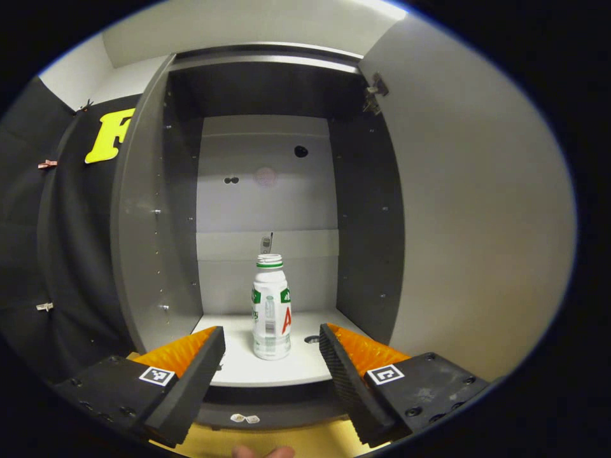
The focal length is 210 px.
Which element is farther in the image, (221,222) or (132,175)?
(221,222)

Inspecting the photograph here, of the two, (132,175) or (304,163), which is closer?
(132,175)

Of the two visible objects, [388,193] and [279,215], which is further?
[279,215]

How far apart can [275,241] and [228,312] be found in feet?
0.831

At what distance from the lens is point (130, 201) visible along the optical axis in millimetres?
170

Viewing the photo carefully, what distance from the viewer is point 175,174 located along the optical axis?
1.031ft

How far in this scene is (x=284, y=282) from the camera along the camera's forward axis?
0.296 metres

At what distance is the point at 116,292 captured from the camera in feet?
1.549

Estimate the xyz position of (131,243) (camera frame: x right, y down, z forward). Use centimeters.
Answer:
(-20.1, 2.0, 17.2)

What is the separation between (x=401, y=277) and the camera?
27.8cm

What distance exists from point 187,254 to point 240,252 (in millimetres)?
137

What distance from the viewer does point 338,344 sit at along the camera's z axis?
0.368 feet

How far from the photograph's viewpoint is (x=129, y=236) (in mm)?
170

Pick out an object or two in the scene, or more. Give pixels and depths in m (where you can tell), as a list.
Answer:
- white plastic bottle (271, 307): 0.275 m
- pale shelf (272, 369): 0.251 m
- open cabinet door (470, 210)

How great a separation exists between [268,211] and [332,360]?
17.31 inches

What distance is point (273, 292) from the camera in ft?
0.914

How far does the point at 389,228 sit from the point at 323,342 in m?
0.240

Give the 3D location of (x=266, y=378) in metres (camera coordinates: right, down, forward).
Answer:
(-0.046, 0.256, 0.224)
